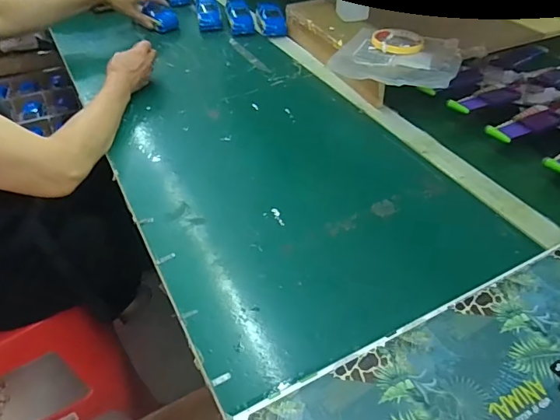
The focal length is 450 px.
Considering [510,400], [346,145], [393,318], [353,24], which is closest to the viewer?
[510,400]

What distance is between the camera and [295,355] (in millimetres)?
432

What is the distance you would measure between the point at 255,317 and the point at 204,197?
0.655 ft

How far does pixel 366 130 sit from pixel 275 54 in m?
0.32

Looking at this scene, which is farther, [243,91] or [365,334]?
[243,91]

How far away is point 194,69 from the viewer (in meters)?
0.87

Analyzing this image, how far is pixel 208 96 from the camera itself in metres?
0.79

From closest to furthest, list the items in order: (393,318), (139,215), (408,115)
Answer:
(393,318) < (139,215) < (408,115)

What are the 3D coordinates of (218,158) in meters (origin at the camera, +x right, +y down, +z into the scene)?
(-0.091, -0.076, 0.657)

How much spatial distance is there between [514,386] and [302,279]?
8.85 inches

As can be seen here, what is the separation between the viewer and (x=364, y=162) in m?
0.63

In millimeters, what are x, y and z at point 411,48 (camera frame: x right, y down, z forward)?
(223, -273, 754)

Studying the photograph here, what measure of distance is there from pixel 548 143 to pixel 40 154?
0.72 meters

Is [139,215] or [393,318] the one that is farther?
[139,215]

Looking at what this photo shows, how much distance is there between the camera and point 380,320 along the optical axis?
17.83 inches

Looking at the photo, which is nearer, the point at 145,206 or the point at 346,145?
the point at 145,206

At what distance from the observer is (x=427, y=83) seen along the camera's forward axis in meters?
0.67

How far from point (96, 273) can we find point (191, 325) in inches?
16.22

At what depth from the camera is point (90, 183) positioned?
74.1 centimetres

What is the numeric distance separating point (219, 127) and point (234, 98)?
90mm

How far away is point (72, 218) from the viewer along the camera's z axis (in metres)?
0.74

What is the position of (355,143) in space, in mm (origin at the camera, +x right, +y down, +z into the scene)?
(112, -99, 665)

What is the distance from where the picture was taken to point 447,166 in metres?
0.63
